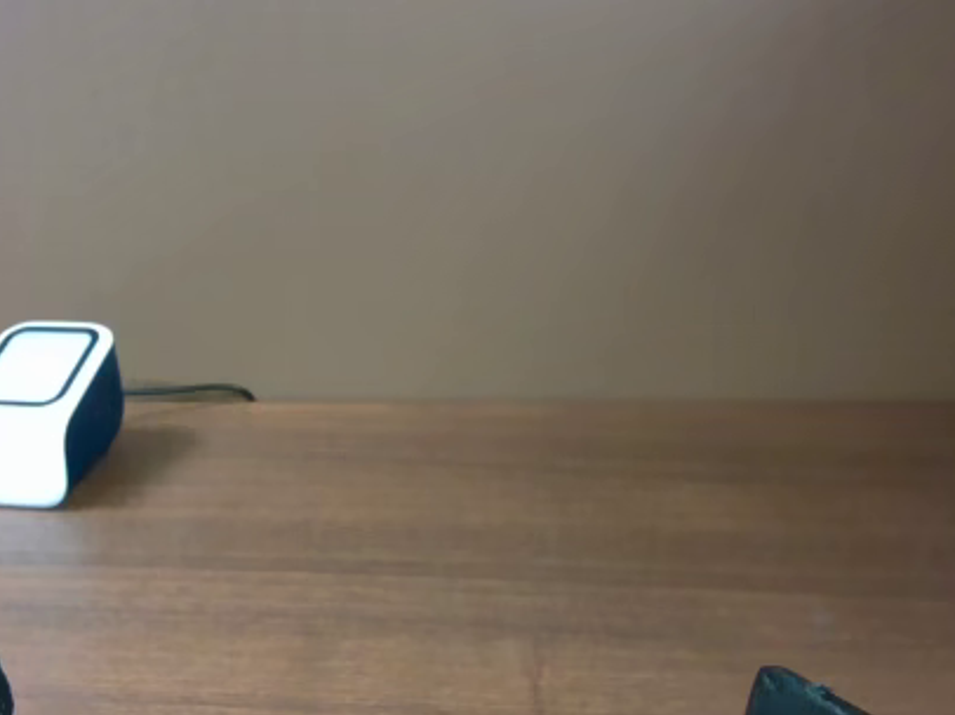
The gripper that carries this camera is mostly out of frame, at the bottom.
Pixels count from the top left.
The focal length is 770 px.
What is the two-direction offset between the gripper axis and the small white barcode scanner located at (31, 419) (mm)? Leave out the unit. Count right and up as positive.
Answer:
(-220, -127)
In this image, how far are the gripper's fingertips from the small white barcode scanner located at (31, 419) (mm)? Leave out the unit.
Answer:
442
